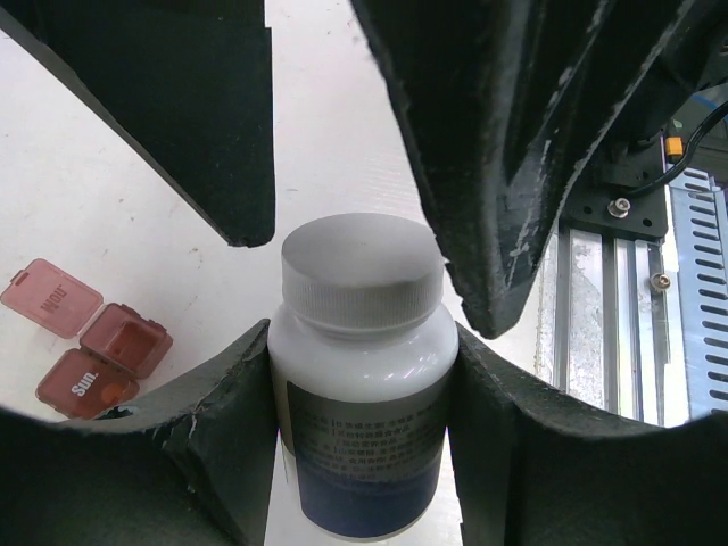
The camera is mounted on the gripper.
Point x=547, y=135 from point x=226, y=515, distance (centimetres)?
Around 8.8 centimetres, point to point.
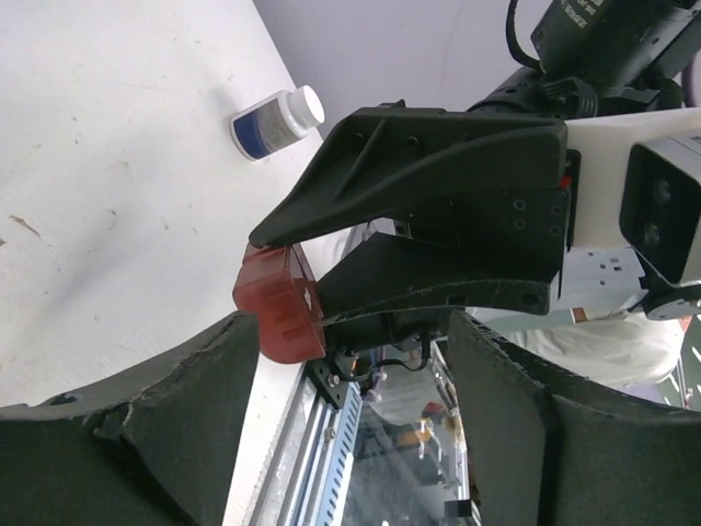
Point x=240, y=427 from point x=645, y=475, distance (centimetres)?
Around 10.5 centimetres, point to point.
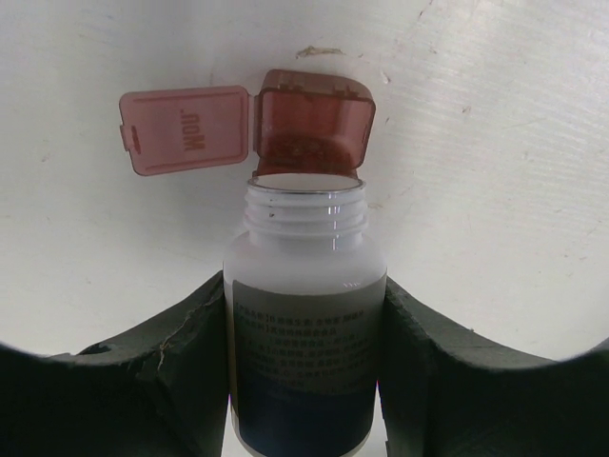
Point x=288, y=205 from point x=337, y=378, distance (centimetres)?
Around 5.0 centimetres, point to point.
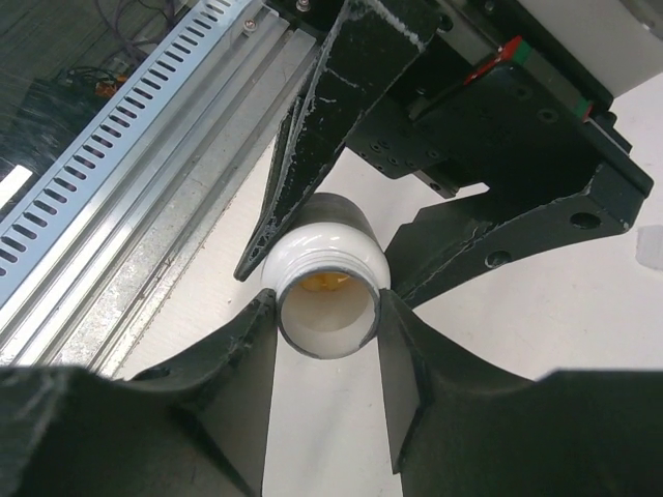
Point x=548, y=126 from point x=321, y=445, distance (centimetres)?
Around 26.1 centimetres, point to point.
